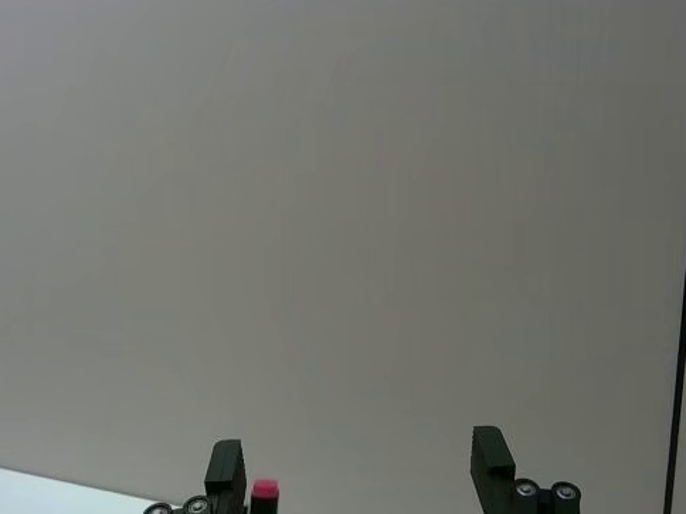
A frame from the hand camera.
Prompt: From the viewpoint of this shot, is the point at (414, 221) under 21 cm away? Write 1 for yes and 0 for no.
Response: 0

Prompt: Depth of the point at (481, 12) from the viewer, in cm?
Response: 30.6

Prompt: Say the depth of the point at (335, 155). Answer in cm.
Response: 35.9

